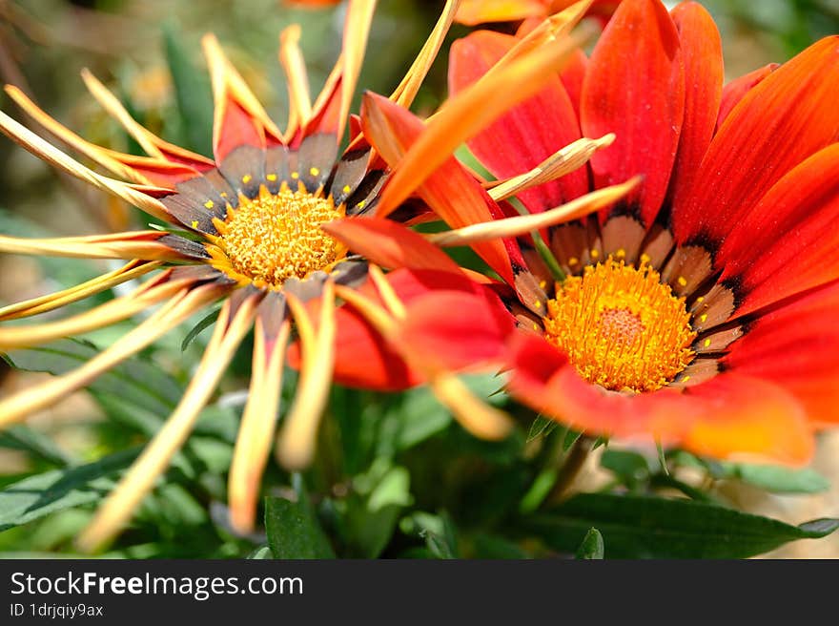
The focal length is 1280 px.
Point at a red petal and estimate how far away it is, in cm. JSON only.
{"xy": [439, 183], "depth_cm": 15.6}
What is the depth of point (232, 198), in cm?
18.7
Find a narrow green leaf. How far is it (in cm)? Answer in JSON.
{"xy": [761, 475], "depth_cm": 21.6}
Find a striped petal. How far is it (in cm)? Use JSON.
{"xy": [170, 430], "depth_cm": 14.3}
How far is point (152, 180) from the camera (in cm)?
18.1
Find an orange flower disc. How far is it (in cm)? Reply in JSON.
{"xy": [621, 326], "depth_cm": 18.3}
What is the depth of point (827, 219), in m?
0.167
